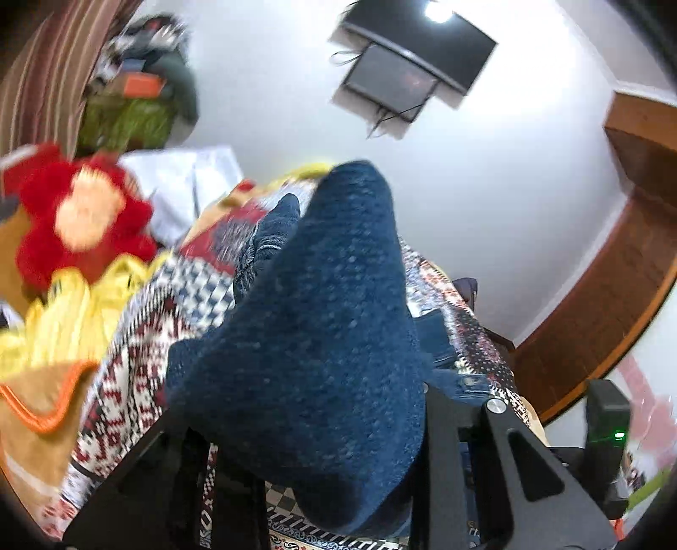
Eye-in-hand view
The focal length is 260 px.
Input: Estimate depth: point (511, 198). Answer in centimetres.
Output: 133.3 centimetres
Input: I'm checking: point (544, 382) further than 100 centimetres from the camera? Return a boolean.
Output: true
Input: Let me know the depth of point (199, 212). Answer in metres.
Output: 0.578 metres
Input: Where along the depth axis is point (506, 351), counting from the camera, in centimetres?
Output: 190.5 centimetres
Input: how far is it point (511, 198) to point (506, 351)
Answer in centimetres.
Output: 137.5 centimetres
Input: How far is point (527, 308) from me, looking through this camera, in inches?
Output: 70.3 inches
